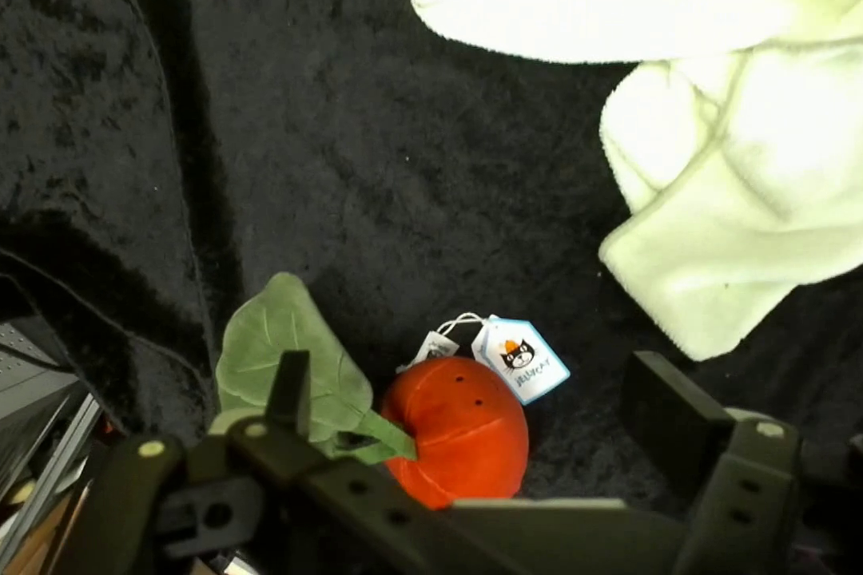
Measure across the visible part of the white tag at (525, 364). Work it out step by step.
True size ~ 5.6 cm
Opposite edges: (482, 320), (551, 390)
Size in the image = sqrt((551 - 482)**2 + (390 - 320)**2) = 98 px
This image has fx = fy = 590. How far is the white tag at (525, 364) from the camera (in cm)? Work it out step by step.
Depth = focal length * true size / size in the image = 590 * 5.6 / 98 = 33.7 cm
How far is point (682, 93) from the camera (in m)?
0.278
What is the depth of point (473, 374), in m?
0.295
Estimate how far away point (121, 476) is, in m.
0.100
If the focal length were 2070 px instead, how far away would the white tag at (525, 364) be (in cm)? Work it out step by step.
Depth = focal length * true size / size in the image = 2070 * 5.6 / 98 = 118.3 cm
